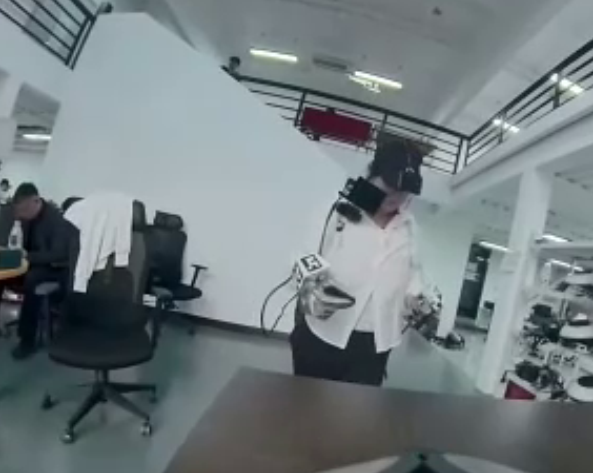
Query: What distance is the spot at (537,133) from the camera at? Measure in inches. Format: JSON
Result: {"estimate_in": 92.6}
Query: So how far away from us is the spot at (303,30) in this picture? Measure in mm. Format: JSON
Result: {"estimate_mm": 6713}
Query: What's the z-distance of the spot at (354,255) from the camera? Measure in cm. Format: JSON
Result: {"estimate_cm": 105.6}
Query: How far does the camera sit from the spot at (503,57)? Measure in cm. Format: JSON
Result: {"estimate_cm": 425.6}
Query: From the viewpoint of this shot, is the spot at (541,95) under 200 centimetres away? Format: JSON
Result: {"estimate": false}
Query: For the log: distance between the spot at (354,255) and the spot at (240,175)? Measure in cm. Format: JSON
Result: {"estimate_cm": 283.9}
